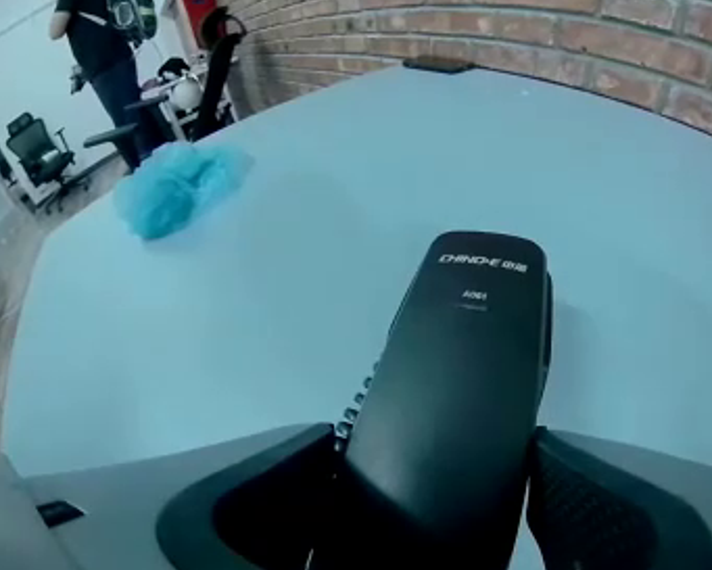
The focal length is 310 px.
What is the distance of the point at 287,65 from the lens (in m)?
1.212

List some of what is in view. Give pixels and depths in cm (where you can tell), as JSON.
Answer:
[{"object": "handset", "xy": [456, 408], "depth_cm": 9.5}, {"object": "person", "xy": [92, 7]}]

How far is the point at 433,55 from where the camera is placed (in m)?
0.583

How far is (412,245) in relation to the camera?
0.218m

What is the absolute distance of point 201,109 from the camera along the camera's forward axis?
1.232 m

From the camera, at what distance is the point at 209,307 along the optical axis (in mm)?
227

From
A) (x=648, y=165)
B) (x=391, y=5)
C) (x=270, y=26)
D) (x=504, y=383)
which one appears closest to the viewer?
(x=504, y=383)

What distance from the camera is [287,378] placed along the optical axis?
0.175m

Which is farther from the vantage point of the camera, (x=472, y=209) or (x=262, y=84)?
(x=262, y=84)

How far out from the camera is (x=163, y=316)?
9.22 inches

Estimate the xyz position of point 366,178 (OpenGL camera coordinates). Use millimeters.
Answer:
(8, 101, -293)

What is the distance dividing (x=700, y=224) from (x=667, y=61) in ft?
0.965

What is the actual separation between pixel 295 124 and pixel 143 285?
31.0 cm

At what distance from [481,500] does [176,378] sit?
0.617 ft

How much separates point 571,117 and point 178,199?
469 mm

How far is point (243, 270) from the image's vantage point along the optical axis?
0.245 m

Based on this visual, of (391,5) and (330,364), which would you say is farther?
(391,5)

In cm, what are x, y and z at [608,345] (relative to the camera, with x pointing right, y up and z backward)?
(13.2, -3.5, -13.2)
